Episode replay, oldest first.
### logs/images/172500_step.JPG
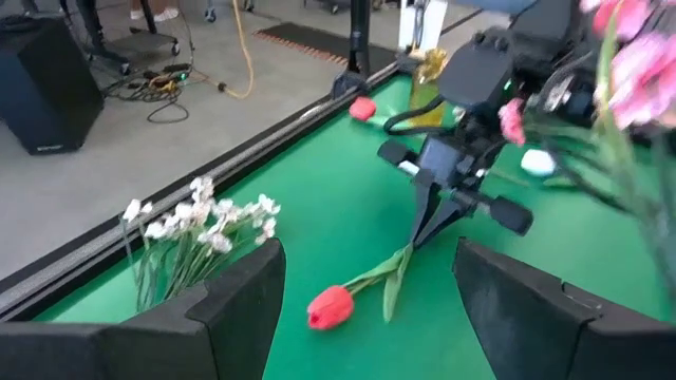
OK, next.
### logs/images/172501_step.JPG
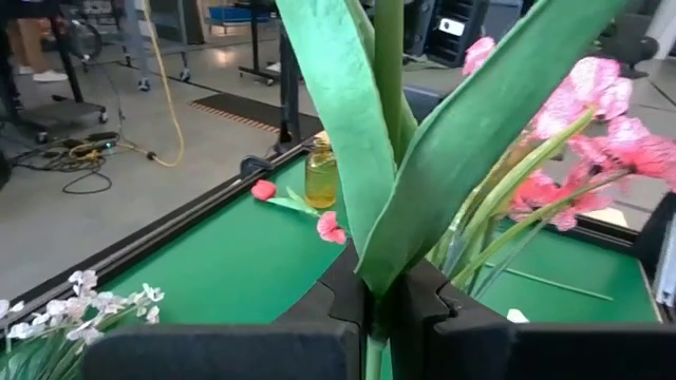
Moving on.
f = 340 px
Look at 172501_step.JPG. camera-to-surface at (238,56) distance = 490 cm
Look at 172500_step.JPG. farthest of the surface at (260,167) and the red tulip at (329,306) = the surface at (260,167)
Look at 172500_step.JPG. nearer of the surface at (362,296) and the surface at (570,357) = the surface at (570,357)
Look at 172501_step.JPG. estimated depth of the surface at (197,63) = 478 cm
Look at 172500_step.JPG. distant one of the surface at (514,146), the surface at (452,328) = the surface at (514,146)
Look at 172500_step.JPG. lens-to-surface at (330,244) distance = 42 cm
